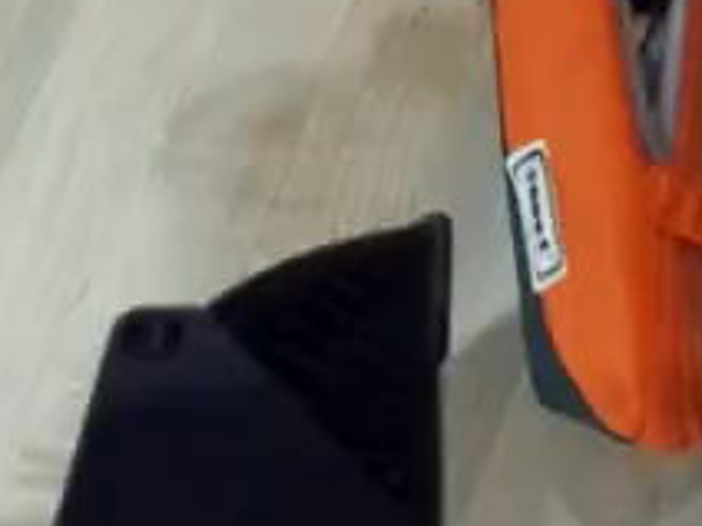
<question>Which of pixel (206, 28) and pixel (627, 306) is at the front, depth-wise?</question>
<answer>Pixel (627, 306)</answer>
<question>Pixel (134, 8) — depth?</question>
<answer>Approx. 40.8 centimetres</answer>
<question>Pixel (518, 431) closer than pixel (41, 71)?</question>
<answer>Yes</answer>
